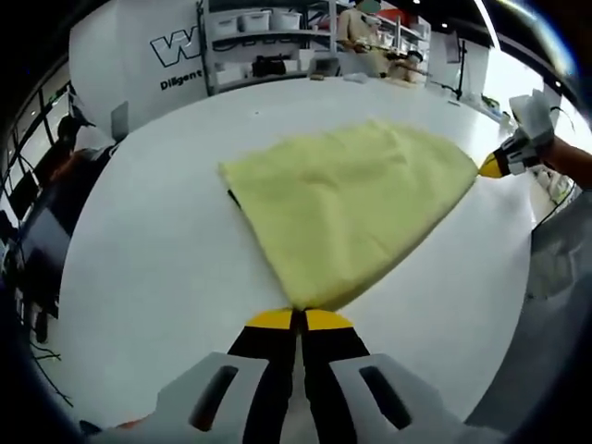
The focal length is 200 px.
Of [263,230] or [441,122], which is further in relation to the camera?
[441,122]

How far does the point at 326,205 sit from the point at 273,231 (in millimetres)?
51

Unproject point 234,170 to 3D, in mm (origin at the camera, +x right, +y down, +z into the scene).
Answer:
(-81, -63, 225)

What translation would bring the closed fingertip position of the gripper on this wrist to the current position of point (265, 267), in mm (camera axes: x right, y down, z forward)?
(-24, -16, 21)

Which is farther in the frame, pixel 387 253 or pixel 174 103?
pixel 174 103

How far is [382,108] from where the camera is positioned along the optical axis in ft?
1.449

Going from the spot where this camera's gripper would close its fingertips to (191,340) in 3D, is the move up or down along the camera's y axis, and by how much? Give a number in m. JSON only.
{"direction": "down", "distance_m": 0.033}

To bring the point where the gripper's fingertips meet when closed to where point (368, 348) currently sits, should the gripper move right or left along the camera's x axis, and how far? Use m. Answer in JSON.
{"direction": "right", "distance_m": 0.046}

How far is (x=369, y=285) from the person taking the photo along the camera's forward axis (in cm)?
13.0

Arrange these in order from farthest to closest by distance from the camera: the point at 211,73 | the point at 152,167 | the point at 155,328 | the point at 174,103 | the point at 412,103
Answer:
the point at 174,103 > the point at 211,73 > the point at 412,103 > the point at 152,167 > the point at 155,328

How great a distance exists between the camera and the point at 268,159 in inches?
9.26

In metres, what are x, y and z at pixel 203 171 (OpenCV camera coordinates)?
(-0.135, -0.070, 0.245)

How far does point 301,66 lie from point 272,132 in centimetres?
225.9

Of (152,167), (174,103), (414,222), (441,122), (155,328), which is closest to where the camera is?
(155,328)

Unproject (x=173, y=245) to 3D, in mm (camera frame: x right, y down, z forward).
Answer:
(-123, 23, 161)

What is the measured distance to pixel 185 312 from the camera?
0.389 ft

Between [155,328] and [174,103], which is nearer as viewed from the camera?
[155,328]

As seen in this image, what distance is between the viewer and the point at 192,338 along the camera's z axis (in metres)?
0.106

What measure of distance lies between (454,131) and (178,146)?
2.253ft

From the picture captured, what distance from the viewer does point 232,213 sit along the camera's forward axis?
0.186 m

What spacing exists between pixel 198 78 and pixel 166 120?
6.196 feet

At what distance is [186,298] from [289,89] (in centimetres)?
77.8

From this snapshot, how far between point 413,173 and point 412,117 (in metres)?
0.337

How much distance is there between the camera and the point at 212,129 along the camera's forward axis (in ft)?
1.200

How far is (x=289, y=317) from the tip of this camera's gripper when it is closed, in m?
0.027

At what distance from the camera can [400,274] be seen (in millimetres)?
134

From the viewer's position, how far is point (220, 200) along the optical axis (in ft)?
0.657
